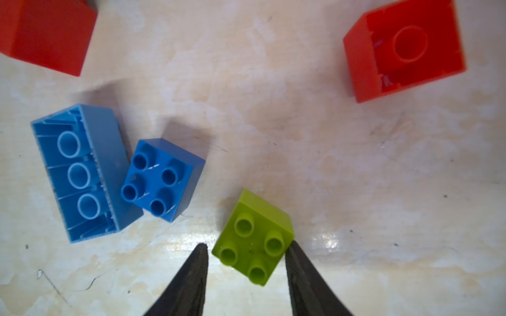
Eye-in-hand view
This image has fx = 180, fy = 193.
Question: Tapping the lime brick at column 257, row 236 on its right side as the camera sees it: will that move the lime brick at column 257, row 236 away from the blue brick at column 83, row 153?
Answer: no

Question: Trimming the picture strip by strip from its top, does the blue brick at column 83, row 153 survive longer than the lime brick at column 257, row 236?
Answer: no

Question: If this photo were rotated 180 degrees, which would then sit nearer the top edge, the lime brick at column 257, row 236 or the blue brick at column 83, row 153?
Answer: the lime brick

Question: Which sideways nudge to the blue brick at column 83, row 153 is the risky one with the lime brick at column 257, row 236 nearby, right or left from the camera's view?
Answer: right

